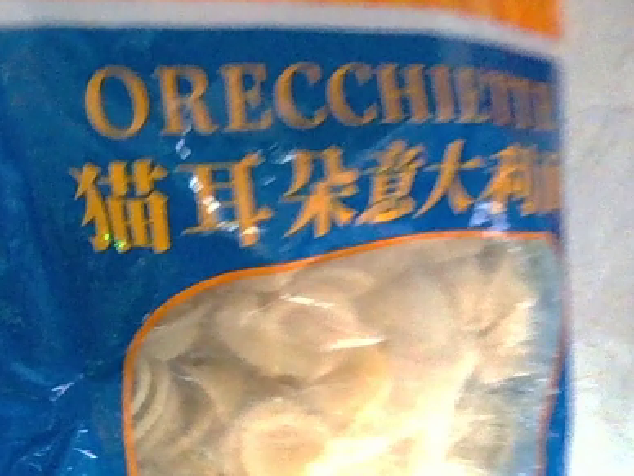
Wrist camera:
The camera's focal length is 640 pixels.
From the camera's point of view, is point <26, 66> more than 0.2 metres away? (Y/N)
N
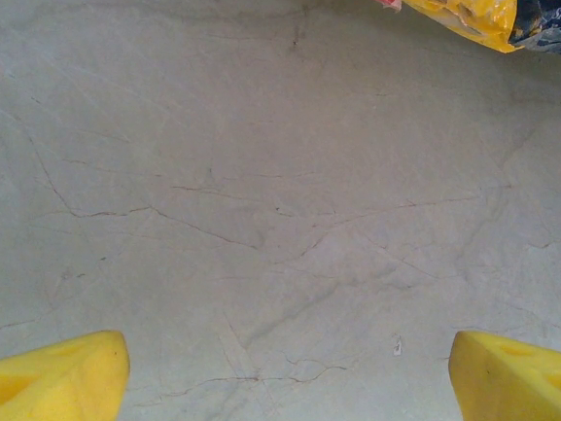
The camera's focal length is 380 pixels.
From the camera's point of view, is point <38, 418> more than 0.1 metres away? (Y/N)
N
